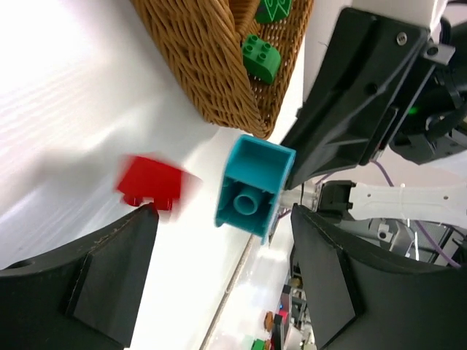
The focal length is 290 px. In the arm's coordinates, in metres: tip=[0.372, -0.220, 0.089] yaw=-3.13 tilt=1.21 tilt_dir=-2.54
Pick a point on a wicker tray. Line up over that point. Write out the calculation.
Wicker tray: at (198, 34)
Going straight down, the gripper lands at: (102, 187)
Gap right in the image: about 0.056 m
Gap up in the image: about 0.093 m
Image right, in the arm's axes = (cos(yaw), sin(yaw)) = (cos(-3.13), sin(-3.13)) = (-1.000, -0.012)
Image up, in the arm's axes = (-sin(yaw), cos(yaw)) = (0.012, -1.000)
Move = gap right * image right + gap up * image up = 0.056 * (-1.000, -0.012) + 0.093 * (0.012, -1.000) = (-0.055, -0.094) m
Goal = tip + move = (0.372, -0.220) + (-0.055, -0.094) = (0.317, -0.314) m
Distance to move = sqrt((-0.055)^2 + (-0.094)^2) = 0.109 m
Lined up before moving (within 0.02 m)? 0.109 >= 0.02, so no
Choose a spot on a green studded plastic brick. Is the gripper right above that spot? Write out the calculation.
Green studded plastic brick: at (261, 58)
Going straight down, the gripper lands at: (102, 187)
Gap right in the image: about 0.179 m
Gap up in the image: about 0.085 m
Image right, in the arm's axes = (cos(yaw), sin(yaw)) = (cos(-3.13), sin(-3.13)) = (-1.000, -0.012)
Image up, in the arm's axes = (-sin(yaw), cos(yaw)) = (0.012, -1.000)
Move = gap right * image right + gap up * image up = 0.179 * (-1.000, -0.012) + 0.085 * (0.012, -1.000) = (-0.178, -0.087) m
Goal = tip + move = (0.372, -0.220) + (-0.178, -0.087) = (0.194, -0.307) m
Distance to move = sqrt((-0.178)^2 + (-0.087)^2) = 0.198 m
Lined up (within 0.02 m)? 0.198 >= 0.02, so no
